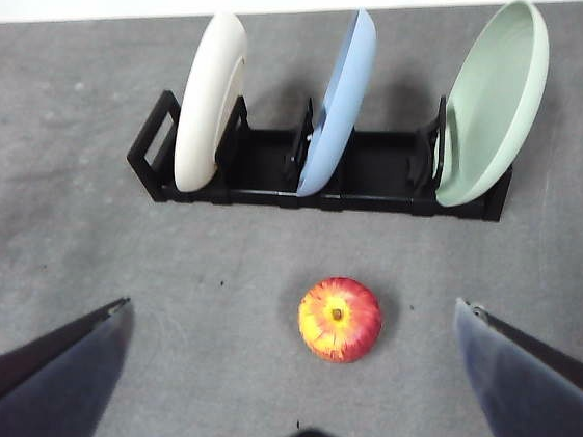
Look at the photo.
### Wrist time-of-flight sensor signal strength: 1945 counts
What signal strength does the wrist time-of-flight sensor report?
1945 counts

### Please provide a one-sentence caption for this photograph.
Dishes stand upright in a rack on a grey surface, with a piece of fruit in front of them.

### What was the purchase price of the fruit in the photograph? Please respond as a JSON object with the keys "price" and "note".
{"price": null, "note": "The price cannot be determined from the photograph."}

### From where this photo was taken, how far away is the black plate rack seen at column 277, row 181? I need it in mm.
around 564 millimetres

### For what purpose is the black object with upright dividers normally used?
It is normally used to hold plates or similar dishes upright for storage or drying.

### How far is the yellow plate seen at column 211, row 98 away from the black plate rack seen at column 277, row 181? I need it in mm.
around 153 millimetres

